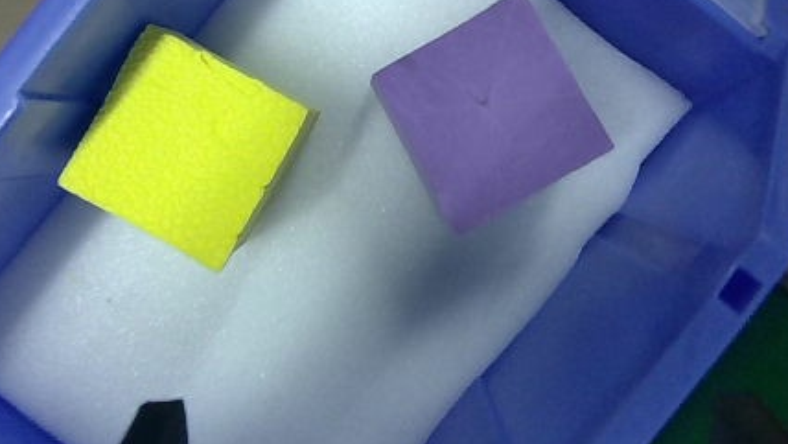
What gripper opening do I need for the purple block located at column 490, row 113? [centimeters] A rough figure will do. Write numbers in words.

Six centimetres.

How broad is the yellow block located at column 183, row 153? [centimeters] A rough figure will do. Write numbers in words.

Six centimetres.

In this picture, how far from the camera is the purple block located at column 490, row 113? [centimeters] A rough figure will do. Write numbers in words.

Twenty-eight centimetres.

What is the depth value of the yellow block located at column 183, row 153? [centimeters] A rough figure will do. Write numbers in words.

Twenty-seven centimetres.

